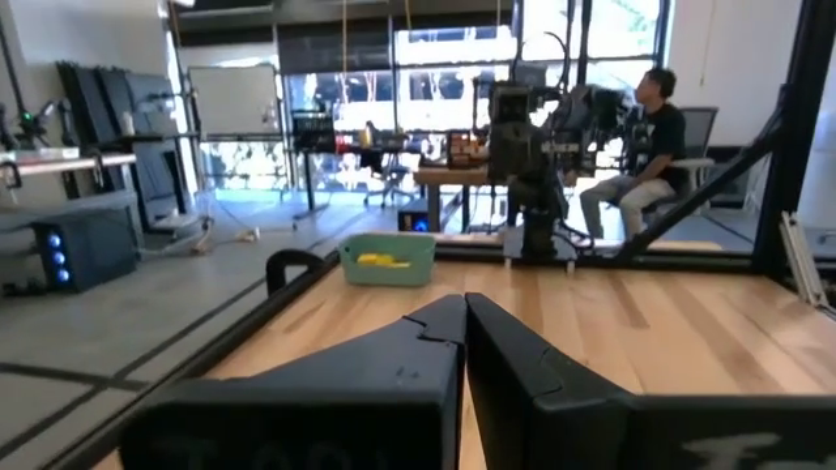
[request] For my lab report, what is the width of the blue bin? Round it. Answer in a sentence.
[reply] The blue bin is approximately 15 cm in width.
